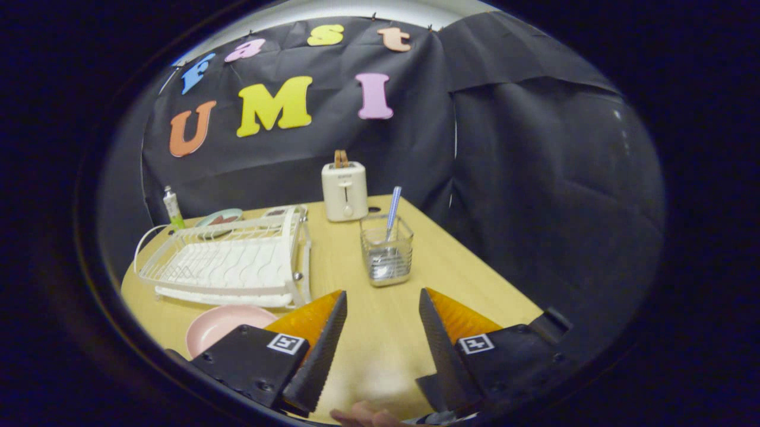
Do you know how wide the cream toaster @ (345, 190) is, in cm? 11.6 cm
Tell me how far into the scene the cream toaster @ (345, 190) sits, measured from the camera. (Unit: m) 0.494 m
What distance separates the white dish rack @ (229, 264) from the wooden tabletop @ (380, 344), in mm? 365 mm
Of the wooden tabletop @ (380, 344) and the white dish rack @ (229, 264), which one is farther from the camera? the white dish rack
